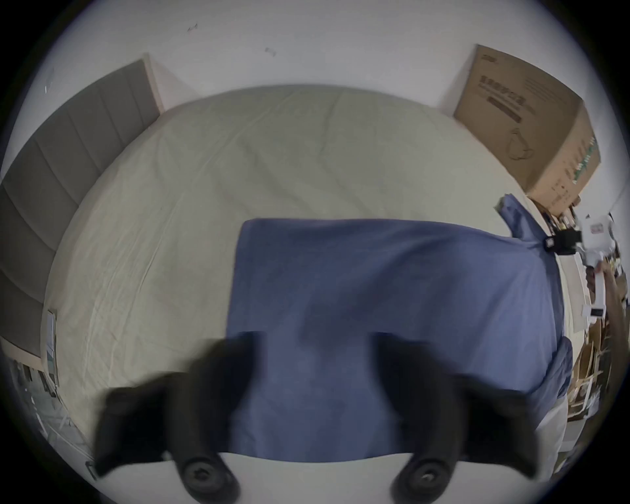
how far is the surface at x=345, y=414 from the surface at x=250, y=242 in real life
Straight-line distance, the surface at x=250, y=242 to the surface at x=345, y=414: 18.0 centimeters.
Please determine how far apart the surface at x=399, y=234 and the surface at x=289, y=162 are.
Taking depth into account, the surface at x=399, y=234 and the surface at x=289, y=162 are 18.3 centimeters apart.
In this picture, how far from the camera is the surface at x=413, y=285?
Measured from the camera, the surface at x=413, y=285 is 16.4 centimeters away.
For my depth test, please say which of the surface at x=289, y=162 and the surface at x=433, y=275 is the farther object.
Seen from the camera, of the surface at x=289, y=162 and the surface at x=433, y=275 the further one is the surface at x=289, y=162.
How far off is the surface at x=250, y=242 from whoever took this picture?
The depth at the surface at x=250, y=242 is 18.3 centimeters.
Kindly provide the distance between the surface at x=313, y=272 and the surface at x=433, y=275.
The surface at x=433, y=275 lies at a distance from the surface at x=313, y=272 of about 12.6 centimeters.
Of the two, the surface at x=345, y=414 and the surface at x=399, y=234, which one is farther back?
Comparing how far the surface at x=345, y=414 and the surface at x=399, y=234 are from the camera, the farther is the surface at x=399, y=234.
